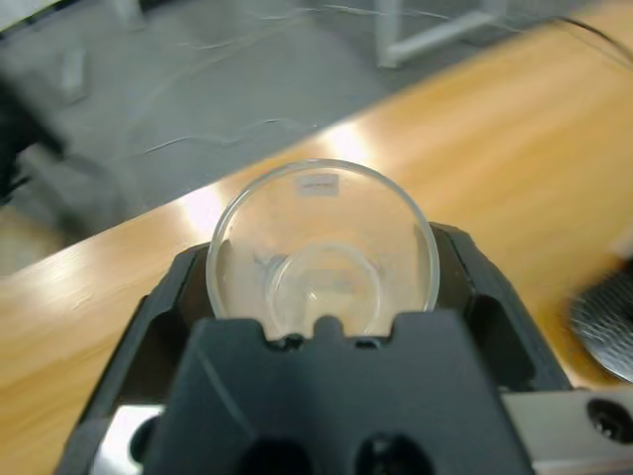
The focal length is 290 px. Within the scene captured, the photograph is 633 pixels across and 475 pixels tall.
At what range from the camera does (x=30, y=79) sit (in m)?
2.19

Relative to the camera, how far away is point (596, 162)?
325 mm

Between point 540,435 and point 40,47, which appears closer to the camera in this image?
point 540,435

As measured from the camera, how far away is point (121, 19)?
2402 mm

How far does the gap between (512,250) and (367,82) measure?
64.43 inches

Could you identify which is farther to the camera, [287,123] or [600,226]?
[287,123]

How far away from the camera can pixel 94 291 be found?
35.1 cm

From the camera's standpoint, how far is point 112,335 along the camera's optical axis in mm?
321

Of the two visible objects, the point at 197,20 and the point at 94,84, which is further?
the point at 197,20

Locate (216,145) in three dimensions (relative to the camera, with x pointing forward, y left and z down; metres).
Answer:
(1.569, 0.571, -0.591)

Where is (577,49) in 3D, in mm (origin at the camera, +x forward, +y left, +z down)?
(408, -367, -298)

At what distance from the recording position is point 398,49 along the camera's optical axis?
1.60 meters

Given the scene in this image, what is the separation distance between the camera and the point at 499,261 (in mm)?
293

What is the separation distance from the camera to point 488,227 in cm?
31.2

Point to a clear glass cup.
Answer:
[322,252]

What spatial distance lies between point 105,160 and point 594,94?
6.715ft

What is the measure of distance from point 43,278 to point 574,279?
23.81 inches

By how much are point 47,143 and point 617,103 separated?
183.0 centimetres
